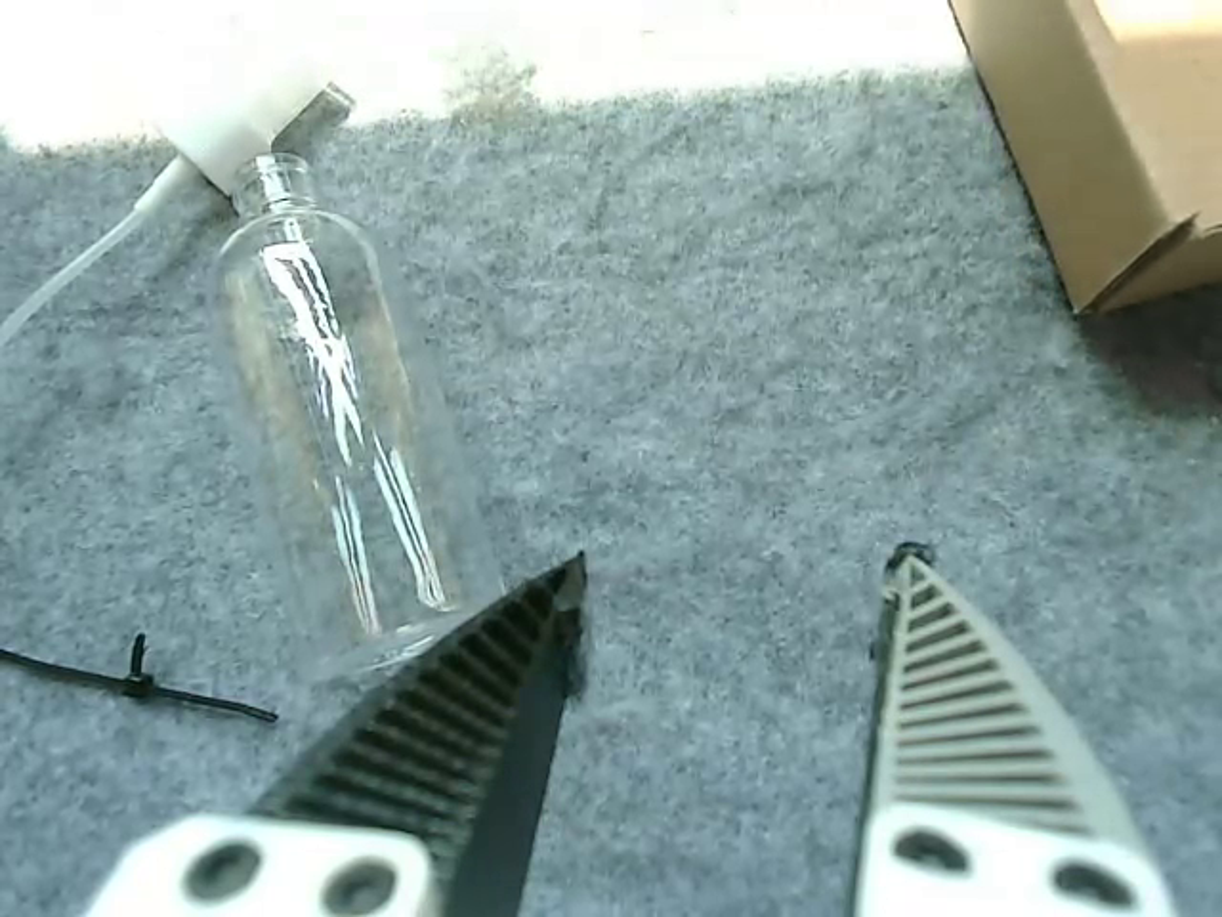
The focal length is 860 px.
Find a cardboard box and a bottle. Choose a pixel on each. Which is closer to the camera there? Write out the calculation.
Cardboard box: pixel (1104, 86), depth ≈ 14.8 cm
Bottle: pixel (367, 486), depth ≈ 19.8 cm
Depths: 14.8 < 19.8
Closer to the camera: cardboard box
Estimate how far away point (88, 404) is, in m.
0.213
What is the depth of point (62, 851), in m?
0.191
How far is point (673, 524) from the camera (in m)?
0.186
